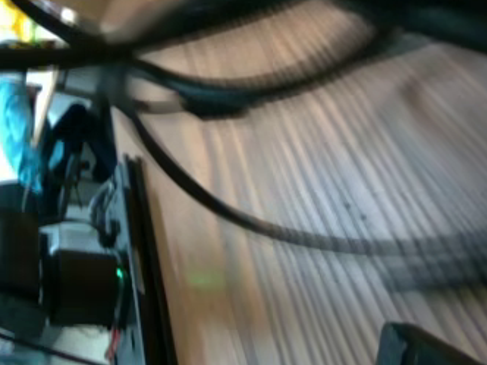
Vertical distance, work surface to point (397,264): 0 cm.
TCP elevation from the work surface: 12 cm.
